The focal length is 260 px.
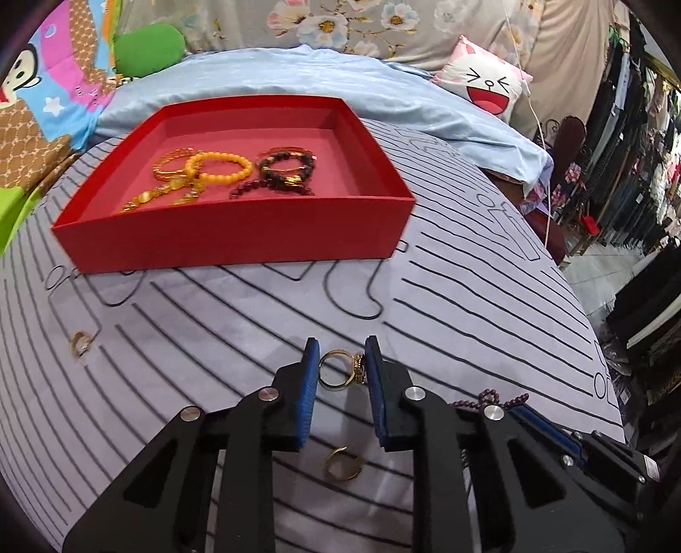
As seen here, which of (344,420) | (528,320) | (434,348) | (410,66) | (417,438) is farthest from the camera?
(410,66)

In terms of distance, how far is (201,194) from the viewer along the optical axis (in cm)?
19.2

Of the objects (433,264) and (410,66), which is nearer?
(433,264)

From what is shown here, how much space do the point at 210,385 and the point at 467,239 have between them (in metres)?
0.22

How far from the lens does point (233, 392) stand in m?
0.11

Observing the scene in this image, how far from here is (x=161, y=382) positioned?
0.339 ft

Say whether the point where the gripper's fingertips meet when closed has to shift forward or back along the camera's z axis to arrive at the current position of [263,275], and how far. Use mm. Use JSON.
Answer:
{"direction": "forward", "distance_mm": 23}

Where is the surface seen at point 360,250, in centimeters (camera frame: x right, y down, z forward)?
(1.2, -1.6, 16.5)

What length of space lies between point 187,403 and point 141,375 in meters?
0.03

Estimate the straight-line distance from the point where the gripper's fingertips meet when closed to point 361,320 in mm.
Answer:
22

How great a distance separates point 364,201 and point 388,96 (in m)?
0.45

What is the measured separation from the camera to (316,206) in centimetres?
12.9

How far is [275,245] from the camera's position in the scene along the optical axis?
5.78 inches

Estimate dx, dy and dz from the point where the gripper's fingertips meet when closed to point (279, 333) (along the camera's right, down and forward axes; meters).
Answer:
(-0.032, -0.004, 0.003)

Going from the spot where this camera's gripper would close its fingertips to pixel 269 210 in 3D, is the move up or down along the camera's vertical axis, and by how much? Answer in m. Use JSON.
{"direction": "up", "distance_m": 0.068}

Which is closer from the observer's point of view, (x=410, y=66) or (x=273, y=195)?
(x=273, y=195)

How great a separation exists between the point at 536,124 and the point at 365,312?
4.761 feet

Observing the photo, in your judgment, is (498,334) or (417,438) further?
(498,334)

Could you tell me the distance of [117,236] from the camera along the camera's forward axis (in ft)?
0.36

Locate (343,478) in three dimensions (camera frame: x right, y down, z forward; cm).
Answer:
(0.1, 9.2, 9.3)

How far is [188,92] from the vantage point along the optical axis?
32.2 cm

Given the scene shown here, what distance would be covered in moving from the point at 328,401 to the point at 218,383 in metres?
0.06

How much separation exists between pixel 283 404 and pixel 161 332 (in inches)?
3.65

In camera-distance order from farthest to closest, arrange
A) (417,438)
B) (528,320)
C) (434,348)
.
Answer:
(528,320) > (434,348) > (417,438)

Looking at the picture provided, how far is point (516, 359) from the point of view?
0.465 ft

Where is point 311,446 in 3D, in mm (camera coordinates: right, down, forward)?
(-13, 78, 101)

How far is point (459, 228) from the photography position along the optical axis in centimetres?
21.7
